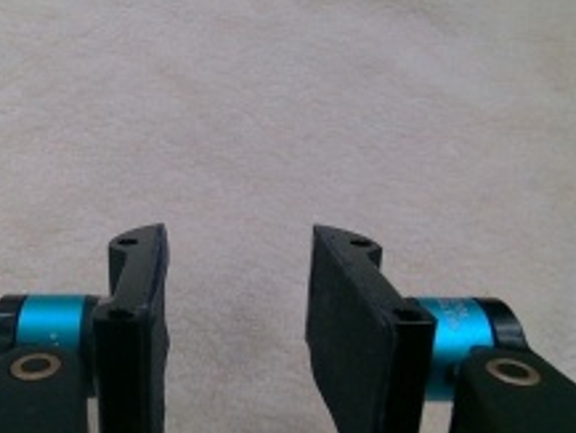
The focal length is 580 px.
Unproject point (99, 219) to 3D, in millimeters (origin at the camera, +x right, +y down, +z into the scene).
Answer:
(-55, 1, 163)

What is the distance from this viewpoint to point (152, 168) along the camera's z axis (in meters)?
0.179

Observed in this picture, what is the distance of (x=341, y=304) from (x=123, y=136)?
118 millimetres

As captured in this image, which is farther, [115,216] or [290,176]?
[290,176]

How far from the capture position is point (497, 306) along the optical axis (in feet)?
0.289

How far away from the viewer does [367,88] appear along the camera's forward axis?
0.739 feet

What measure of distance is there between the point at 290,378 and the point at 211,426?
0.080 feet

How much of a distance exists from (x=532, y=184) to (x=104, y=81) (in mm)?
151

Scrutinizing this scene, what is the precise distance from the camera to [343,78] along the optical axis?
226 millimetres

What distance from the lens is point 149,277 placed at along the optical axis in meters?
0.082

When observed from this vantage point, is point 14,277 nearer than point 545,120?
Yes

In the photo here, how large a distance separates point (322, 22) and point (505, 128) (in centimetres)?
8.2

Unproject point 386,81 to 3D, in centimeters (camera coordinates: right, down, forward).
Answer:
(3.5, -5.1, 23.0)

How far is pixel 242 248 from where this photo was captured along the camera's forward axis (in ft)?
0.552

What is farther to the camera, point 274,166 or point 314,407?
point 274,166

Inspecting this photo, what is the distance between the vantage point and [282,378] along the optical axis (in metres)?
0.146

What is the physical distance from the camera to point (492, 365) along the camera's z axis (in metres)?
0.075
